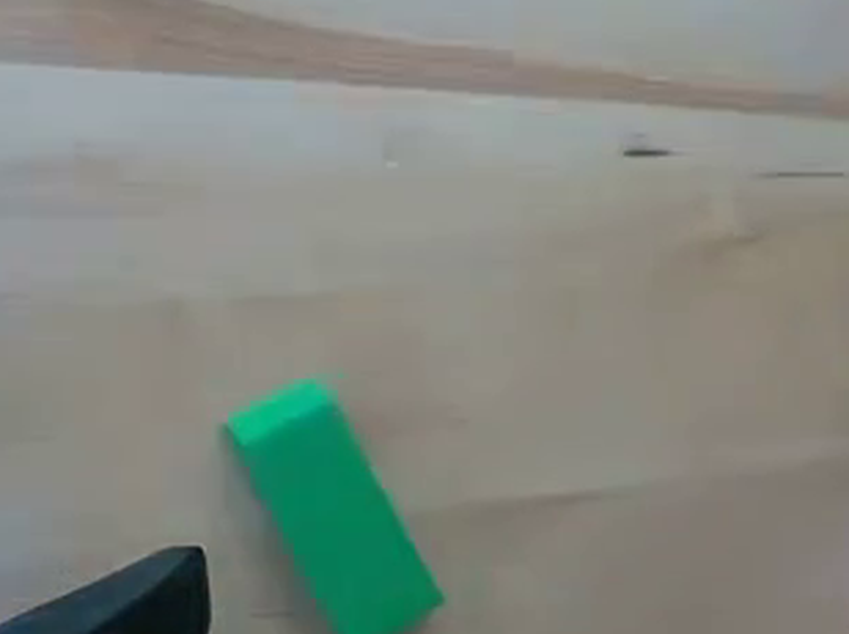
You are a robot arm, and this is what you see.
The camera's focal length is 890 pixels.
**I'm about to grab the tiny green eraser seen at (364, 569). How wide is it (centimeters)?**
2.0 cm.

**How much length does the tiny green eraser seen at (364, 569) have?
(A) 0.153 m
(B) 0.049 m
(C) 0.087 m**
(B)

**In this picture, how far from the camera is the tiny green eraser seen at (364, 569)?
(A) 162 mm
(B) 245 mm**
(A)

